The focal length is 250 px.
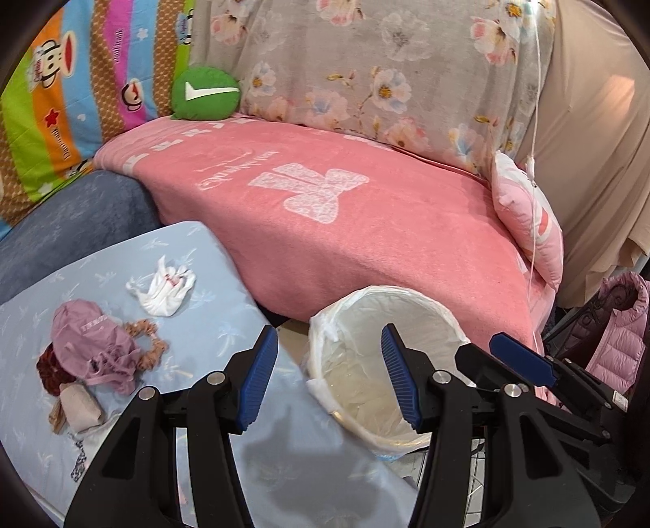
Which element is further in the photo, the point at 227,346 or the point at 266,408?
the point at 227,346

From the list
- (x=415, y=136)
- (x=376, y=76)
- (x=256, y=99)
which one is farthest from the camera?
(x=256, y=99)

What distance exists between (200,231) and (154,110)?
2.926 feet

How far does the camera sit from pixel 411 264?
16.29 inches

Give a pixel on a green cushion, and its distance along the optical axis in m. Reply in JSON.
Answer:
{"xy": [205, 94], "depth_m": 0.846}

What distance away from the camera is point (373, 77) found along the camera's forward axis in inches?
28.46

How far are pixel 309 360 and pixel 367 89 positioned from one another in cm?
93.0

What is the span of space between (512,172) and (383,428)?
0.769 m

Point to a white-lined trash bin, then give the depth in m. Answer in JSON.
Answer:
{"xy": [423, 309], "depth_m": 0.391}

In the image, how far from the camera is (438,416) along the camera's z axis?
0.063 metres

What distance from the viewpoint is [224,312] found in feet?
1.061

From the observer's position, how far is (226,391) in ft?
0.239

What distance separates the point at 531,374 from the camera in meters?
0.112

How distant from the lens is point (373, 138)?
916 mm

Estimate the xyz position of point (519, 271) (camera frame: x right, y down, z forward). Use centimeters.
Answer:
(45.1, 1.5, 47.4)

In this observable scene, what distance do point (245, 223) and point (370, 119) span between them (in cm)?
71.0

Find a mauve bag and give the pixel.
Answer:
(89,349)

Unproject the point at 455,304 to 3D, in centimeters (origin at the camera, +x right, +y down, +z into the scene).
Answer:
(21.3, 6.7, 38.5)

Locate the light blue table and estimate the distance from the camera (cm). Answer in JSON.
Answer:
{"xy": [211, 284], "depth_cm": 35.3}

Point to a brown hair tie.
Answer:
(148, 343)

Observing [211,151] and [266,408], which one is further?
[211,151]

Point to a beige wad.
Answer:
(79, 408)

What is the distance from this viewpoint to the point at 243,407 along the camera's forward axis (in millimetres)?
69
